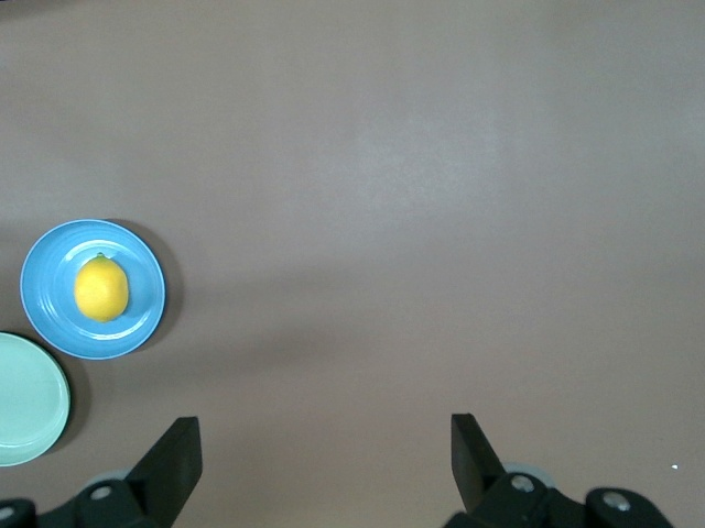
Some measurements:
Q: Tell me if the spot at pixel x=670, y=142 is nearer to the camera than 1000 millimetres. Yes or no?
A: yes
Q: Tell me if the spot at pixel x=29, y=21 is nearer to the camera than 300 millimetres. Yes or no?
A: no
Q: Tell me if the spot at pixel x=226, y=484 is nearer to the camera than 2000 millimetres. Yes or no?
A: yes
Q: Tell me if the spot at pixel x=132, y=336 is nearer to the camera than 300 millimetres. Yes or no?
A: no
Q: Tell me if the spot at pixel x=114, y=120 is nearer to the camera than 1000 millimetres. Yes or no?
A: yes
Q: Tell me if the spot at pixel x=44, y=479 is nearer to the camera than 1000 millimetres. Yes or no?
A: yes
